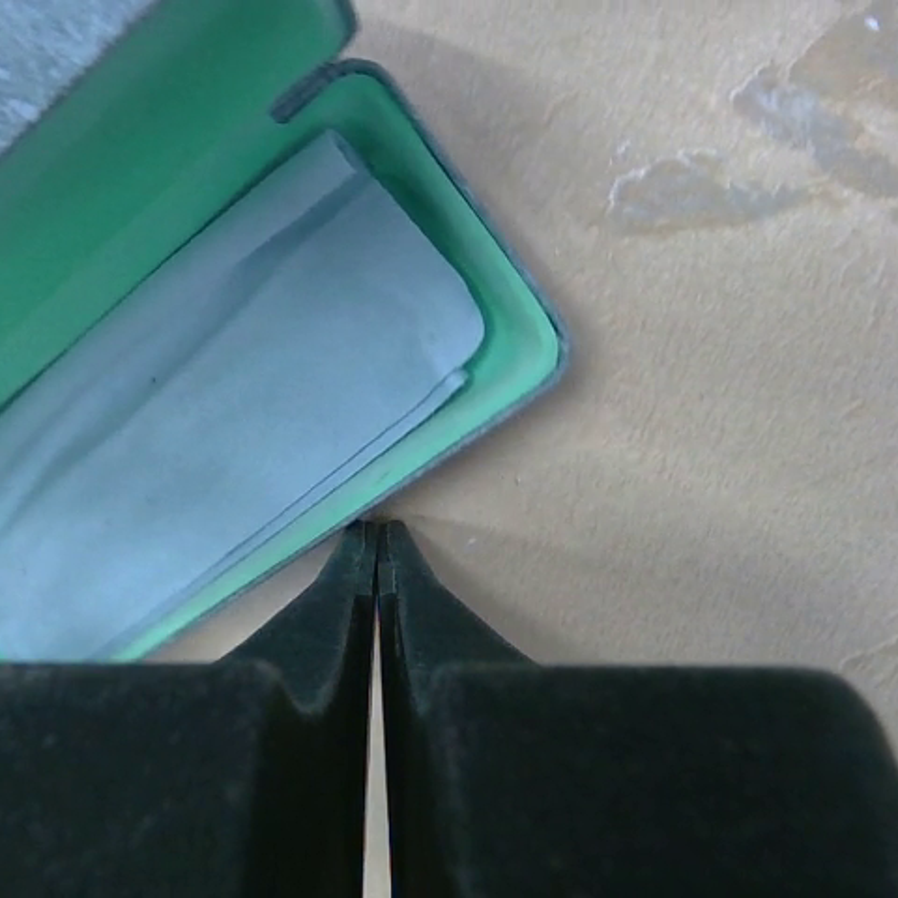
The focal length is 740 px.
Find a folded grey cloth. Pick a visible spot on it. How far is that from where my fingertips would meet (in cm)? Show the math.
Where the fingertips would meet: at (377, 537), depth ≈ 15.0 cm
Folded grey cloth: at (182, 449), depth ≈ 14.7 cm
Forward = object depth - fingertip depth = 14.7 - 15.0 = -0.3 cm
Right of the fingertips ≈ -3.9 cm
Down from the fingertips ≈ -1.8 cm
Straight-line distance = √(forward² + right² + down²) = √((-0.3)² + (-3.9)² + (-1.8)²) = 4.3 cm
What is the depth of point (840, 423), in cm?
13.3
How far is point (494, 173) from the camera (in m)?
0.138
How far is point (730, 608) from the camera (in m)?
0.142
